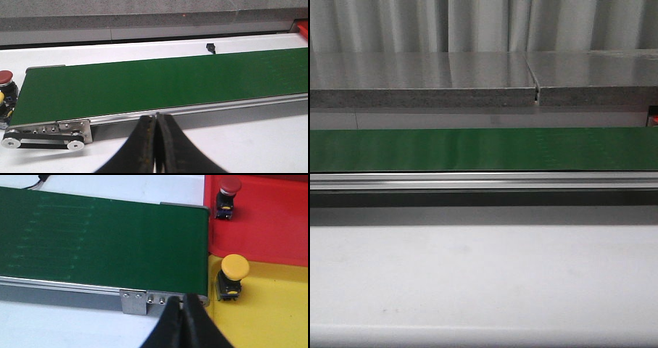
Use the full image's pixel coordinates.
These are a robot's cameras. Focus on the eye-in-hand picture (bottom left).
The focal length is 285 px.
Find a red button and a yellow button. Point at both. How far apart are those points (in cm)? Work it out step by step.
Red button: pixel (230, 185), depth ≈ 46.9 cm
Yellow button: pixel (234, 266), depth ≈ 37.6 cm
Gap across the image ≈ 12.5 cm
Depth gap = 46.9 − 37.6 = 9.3 cm
Total distance = √(gap across the image² + depth gap²) = √(12.5² + 9.3²) = 15.6 cm
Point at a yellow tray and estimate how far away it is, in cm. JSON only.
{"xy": [304, 333], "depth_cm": 40.6}
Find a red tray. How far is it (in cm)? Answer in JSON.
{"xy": [298, 223], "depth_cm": 53.2}
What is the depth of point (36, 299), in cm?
40.9
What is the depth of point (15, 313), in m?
0.394
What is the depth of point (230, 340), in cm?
39.2
